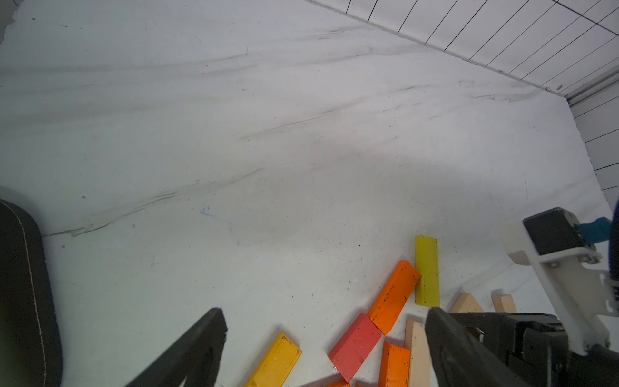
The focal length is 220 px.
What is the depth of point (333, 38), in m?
0.40
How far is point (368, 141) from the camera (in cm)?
35.5
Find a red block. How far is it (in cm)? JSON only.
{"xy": [359, 339], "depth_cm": 24.7}
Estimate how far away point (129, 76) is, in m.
0.27
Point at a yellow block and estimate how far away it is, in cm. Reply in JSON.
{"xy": [426, 245], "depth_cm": 31.3}
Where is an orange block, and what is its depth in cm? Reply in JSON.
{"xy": [388, 307], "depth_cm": 26.9}
